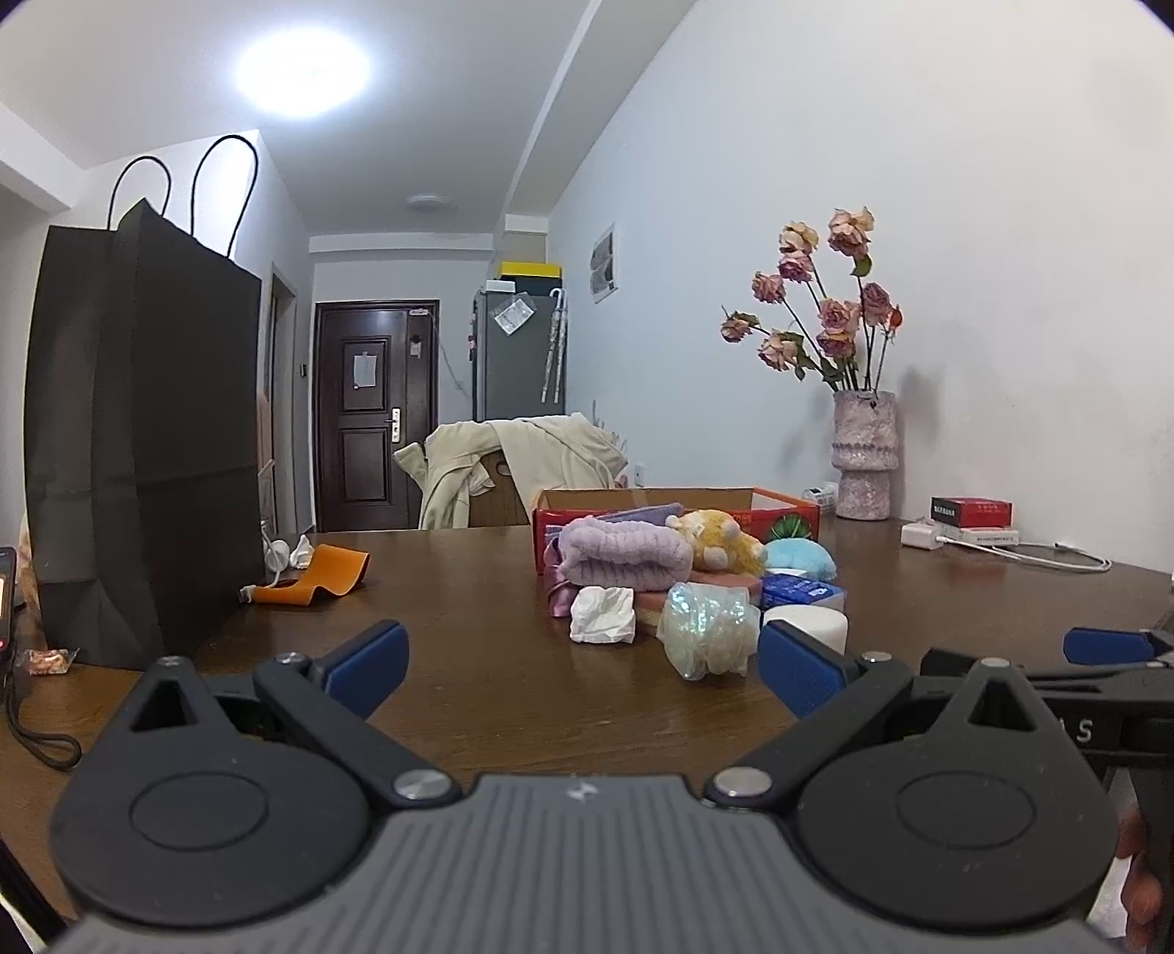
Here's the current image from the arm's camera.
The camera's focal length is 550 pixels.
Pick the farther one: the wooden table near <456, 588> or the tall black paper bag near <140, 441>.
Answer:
the wooden table
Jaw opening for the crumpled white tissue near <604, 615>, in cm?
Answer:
about 4.7cm
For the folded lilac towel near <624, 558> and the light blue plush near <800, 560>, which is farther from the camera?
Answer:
the light blue plush
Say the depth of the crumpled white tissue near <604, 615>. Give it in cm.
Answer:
about 38.9cm
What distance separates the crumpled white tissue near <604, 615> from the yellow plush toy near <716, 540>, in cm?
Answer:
about 12.7cm
